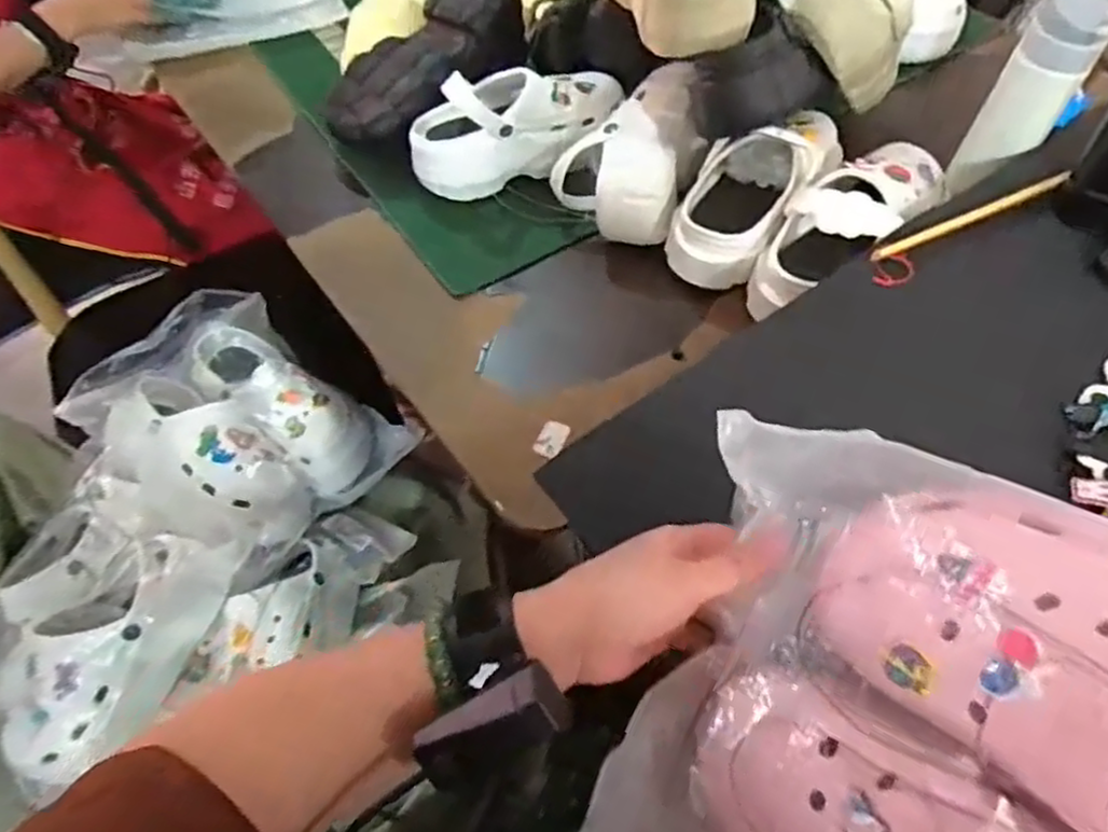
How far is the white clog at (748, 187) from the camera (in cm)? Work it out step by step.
Edges: (816, 111), (681, 279)
Actual size: about 22.3 cm
Apparent size = sqrt((816 - 681)^2 + (279 - 111)^2) = 216 px
Focal length: about 740 px
Distance from the camera = focal length * actual size / apparent size = 740 * 22.3 / 216 = 76.4 cm
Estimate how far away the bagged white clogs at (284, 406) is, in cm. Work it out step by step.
Edges: (154, 329), (347, 506)
Actual size: about 32.0 cm
Apparent size = sqrt((347 - 154)^2 + (506 - 329)^2) = 262 px
Distance from the camera = focal length * actual size / apparent size = 740 * 32.0 / 262 = 90.4 cm
